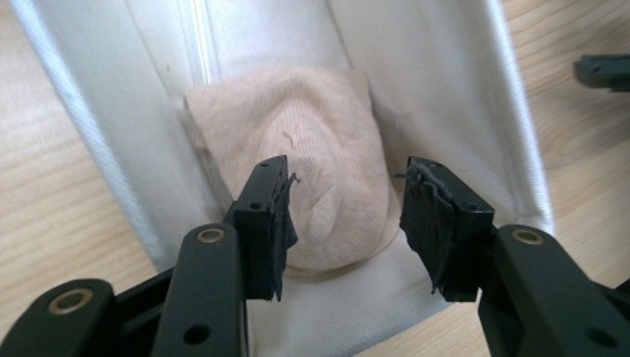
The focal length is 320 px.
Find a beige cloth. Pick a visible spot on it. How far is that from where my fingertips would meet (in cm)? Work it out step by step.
Where the fingertips would meet: at (342, 200), depth ≈ 11.4 cm
Beige cloth: at (291, 112), depth ≈ 13.5 cm
Ahead = object depth - fingertip depth = 13.5 - 11.4 = 2.1 cm
Right of the fingertips ≈ -1.9 cm
Down from the fingertips ≈ -3.5 cm
Distance = √(ahead² + right² + down²) = √(2.1² + (-1.9)² + (-3.5)²) = 4.5 cm
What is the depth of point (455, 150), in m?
0.120
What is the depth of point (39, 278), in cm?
15.1
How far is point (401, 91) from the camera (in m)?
0.136
